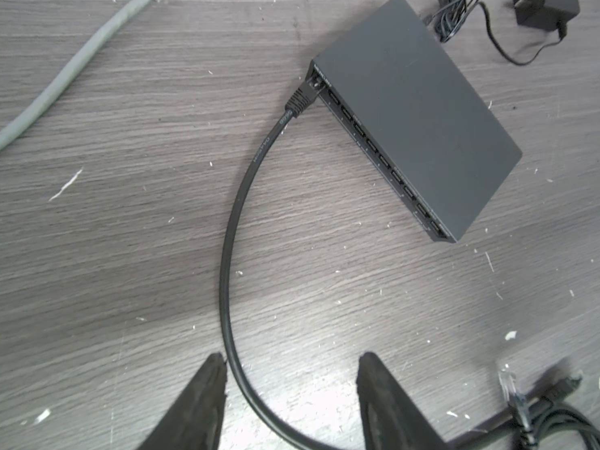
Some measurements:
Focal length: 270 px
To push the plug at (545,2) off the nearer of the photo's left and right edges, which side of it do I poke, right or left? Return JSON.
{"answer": "left"}

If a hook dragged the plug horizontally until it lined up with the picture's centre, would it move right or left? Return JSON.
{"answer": "left"}

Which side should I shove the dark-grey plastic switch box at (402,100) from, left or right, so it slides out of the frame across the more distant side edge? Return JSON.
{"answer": "right"}

